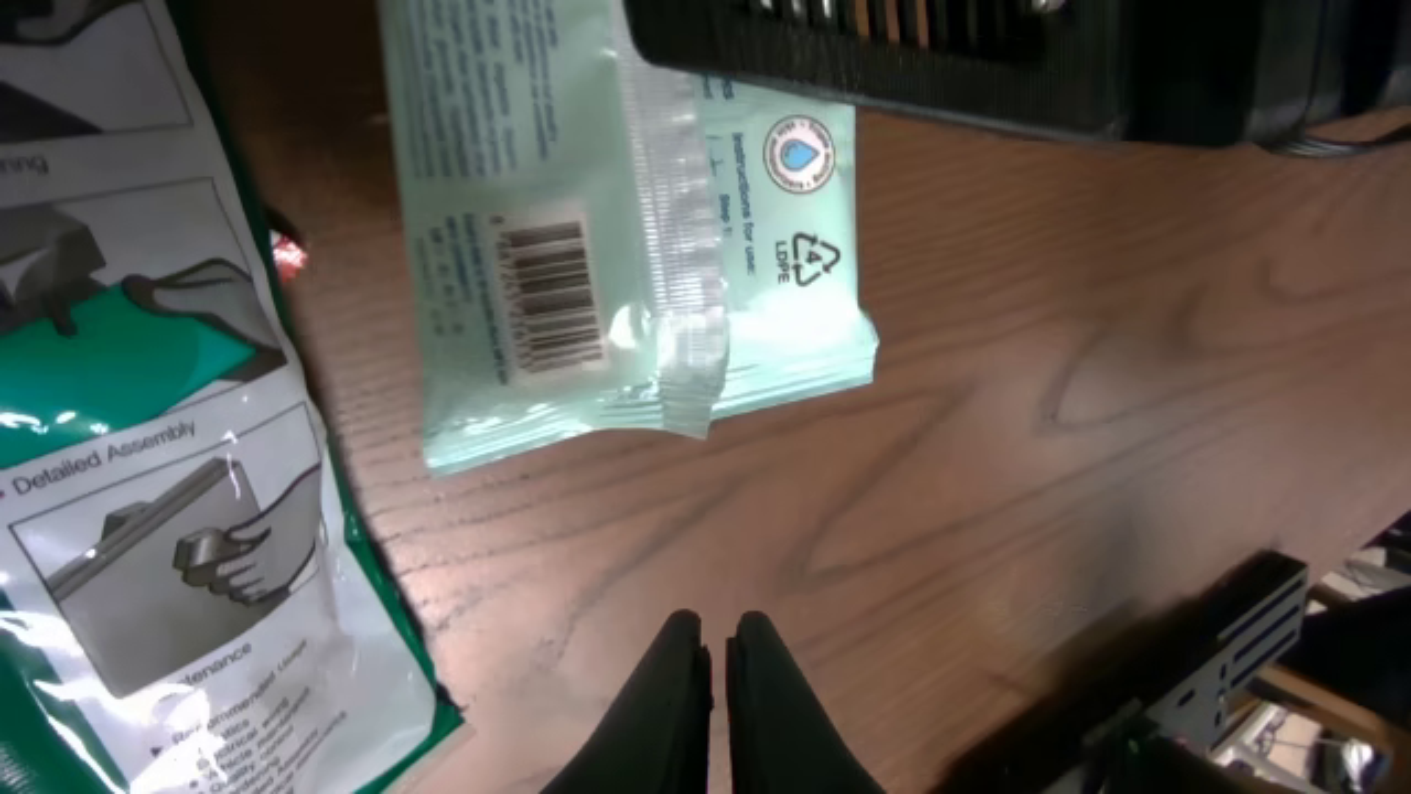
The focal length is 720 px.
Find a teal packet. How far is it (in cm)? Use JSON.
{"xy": [552, 151], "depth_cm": 10.8}
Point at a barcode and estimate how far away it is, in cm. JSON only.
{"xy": [545, 279], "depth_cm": 11.4}
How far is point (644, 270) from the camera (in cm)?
11.5
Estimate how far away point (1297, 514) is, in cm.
47.3
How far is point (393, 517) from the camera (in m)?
0.188
